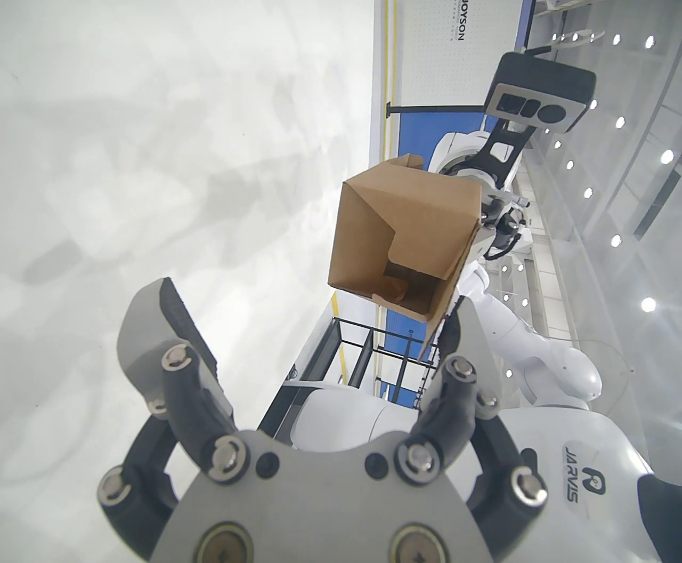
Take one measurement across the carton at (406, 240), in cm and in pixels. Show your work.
Real size ~ 8.3 cm
Opposite edges: (338, 212), (464, 264)
Apparent size = sqrt((464 - 338)**2 + (264 - 212)**2) = 136 px
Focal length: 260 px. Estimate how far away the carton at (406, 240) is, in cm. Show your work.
Depth = focal length * real size / apparent size = 260 * 8.3 / 136 = 15.9 cm
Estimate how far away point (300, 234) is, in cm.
38.8
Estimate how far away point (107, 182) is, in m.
0.146
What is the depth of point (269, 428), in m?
0.721
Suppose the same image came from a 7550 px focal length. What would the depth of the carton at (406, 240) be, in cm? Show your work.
Depth = focal length * real size / apparent size = 7550 * 8.3 / 136 = 460.8 cm
